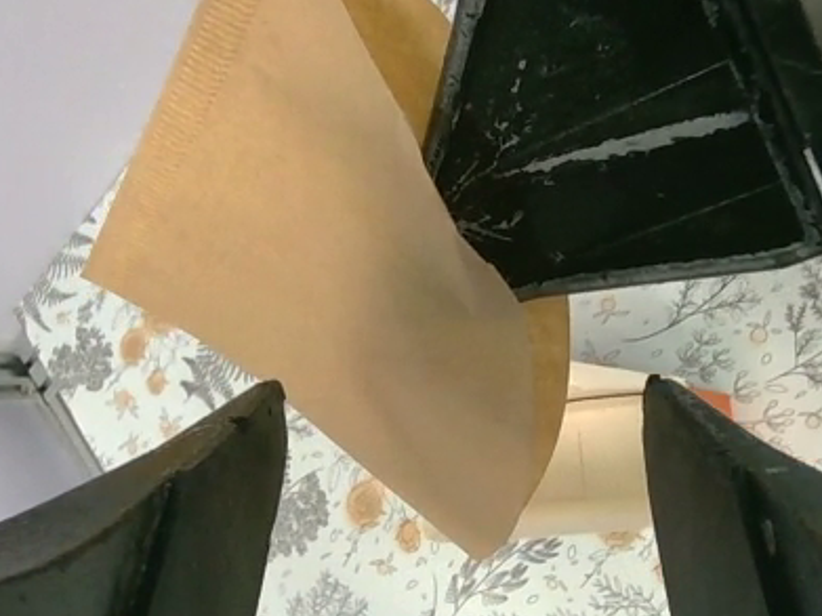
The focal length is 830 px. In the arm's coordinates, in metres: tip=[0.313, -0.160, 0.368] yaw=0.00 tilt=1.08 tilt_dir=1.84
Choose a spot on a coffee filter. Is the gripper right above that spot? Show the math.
Coffee filter: pixel (314, 204)
Going straight down, the gripper lands at: (485, 402)
Error right in the image ~ -0.019 m
Error up in the image ~ 0.034 m
Image right, in the arm's axes = (cos(yaw), sin(yaw)) = (cos(0.00), sin(0.00)) = (1.000, 0.000)
Image up, in the arm's axes = (-sin(yaw), cos(yaw)) = (0.000, 1.000)
Move = error right * image right + error up * image up = -0.019 * (1.000, 0.000) + 0.034 * (0.000, 1.000) = (-0.019, 0.034) m
Goal = tip + move = (0.313, -0.160) + (-0.019, 0.034) = (0.294, -0.126) m
Distance to move = sqrt((-0.019)**2 + 0.034**2) = 0.039 m
Lined up (within 0.02 m)? 0.039 >= 0.02, so no
